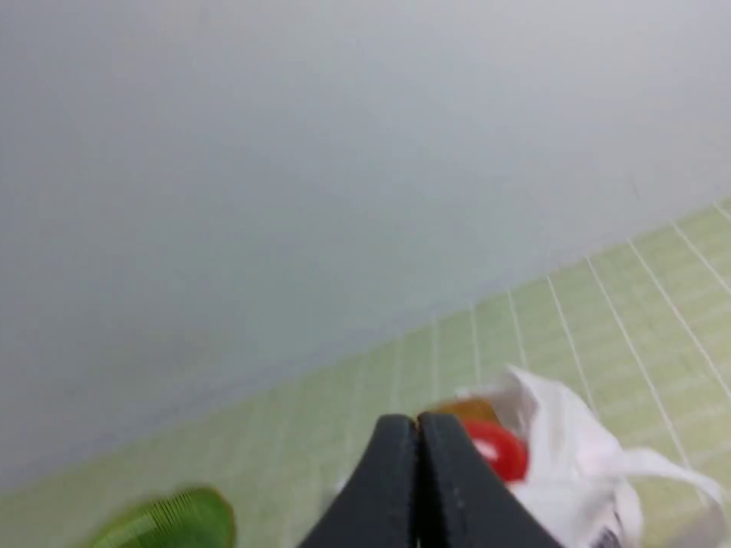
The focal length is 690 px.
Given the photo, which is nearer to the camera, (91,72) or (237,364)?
(91,72)

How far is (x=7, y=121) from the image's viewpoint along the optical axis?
0.634 meters

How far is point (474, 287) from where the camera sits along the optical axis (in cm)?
74.1

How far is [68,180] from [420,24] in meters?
0.357

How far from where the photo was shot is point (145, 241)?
0.698 meters

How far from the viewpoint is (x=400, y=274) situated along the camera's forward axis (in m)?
0.734

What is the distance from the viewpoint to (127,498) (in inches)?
27.83

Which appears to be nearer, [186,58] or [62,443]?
[186,58]

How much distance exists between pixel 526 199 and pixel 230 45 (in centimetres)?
31.9

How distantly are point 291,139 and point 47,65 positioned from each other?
219 mm

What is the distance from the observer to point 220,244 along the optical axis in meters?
0.704

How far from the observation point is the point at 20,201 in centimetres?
67.0

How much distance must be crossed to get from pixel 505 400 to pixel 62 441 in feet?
1.912

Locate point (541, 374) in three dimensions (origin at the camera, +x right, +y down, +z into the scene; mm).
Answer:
(152, 87, 594)

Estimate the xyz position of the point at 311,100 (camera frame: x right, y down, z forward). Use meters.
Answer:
(-0.050, -0.160, 0.636)

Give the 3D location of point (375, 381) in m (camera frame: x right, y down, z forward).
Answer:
(0.010, 0.109, 0.698)

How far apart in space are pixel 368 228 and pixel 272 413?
22.2 centimetres

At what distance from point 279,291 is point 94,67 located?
0.907 ft

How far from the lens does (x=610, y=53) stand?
2.047ft

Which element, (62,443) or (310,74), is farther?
(62,443)

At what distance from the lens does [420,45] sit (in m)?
0.615
